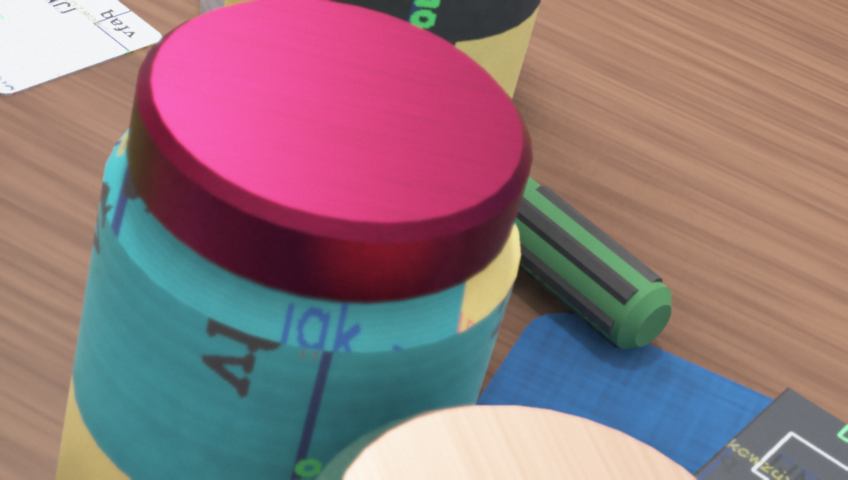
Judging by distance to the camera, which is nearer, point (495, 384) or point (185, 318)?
point (185, 318)

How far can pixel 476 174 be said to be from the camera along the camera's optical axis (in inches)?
12.14

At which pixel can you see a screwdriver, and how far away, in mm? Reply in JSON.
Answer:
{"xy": [589, 271], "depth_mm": 501}

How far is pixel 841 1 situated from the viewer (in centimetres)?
66.8

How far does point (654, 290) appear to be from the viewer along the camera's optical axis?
0.497m

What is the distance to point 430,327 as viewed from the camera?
1.012 ft

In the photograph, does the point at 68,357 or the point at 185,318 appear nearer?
the point at 185,318

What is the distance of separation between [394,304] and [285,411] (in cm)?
2.2

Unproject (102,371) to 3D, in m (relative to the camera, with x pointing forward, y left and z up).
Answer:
(0.325, 0.049, -0.020)

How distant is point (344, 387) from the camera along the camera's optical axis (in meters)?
0.307

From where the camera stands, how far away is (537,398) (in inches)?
19.16

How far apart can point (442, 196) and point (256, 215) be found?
1.08 inches

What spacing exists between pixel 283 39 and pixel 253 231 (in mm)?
42

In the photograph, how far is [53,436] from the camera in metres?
0.446

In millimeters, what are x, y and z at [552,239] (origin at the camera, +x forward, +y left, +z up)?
(507, -30, 0)

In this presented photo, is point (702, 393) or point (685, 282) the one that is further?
point (685, 282)

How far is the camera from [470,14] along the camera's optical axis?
420 millimetres

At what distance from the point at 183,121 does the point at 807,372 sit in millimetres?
254
